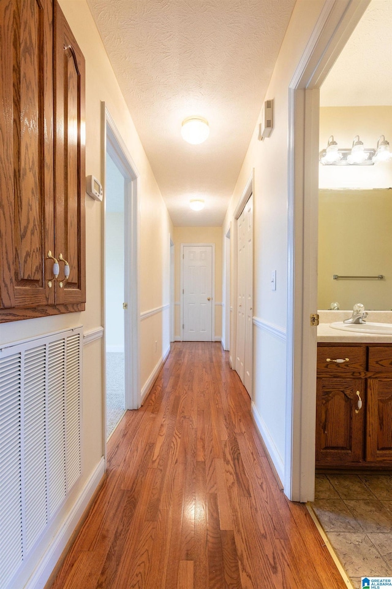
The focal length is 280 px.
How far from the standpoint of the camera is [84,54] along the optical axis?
4.45 ft

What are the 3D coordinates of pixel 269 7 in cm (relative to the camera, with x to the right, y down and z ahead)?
(36, -138, 136)

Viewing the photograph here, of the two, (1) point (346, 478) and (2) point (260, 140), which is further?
(2) point (260, 140)

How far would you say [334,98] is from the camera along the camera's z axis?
198 cm

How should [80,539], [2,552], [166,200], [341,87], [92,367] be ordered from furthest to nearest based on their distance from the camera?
[166,200] → [341,87] → [92,367] → [80,539] → [2,552]

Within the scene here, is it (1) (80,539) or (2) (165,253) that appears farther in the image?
(2) (165,253)

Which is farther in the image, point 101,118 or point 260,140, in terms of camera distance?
point 260,140

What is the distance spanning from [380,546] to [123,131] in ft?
8.81

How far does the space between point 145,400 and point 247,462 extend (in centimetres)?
125

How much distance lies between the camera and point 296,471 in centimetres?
137

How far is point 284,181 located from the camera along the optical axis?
4.95 ft

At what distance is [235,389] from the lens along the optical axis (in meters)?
2.99

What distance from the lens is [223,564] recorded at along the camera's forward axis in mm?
1045

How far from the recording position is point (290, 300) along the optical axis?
1404 mm

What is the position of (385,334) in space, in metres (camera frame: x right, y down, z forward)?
(1.00, 0.21, 1.49)

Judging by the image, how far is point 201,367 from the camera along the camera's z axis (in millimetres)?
3906

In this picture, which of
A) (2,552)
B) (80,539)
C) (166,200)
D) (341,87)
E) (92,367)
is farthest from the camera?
(166,200)

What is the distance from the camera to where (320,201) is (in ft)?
6.84

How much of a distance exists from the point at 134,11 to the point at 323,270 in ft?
6.17

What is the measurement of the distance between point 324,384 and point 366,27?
191 centimetres

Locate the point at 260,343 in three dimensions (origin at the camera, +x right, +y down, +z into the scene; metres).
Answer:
(0.50, 0.38, 2.19)

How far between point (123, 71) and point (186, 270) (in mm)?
4274

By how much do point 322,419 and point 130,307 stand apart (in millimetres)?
1669
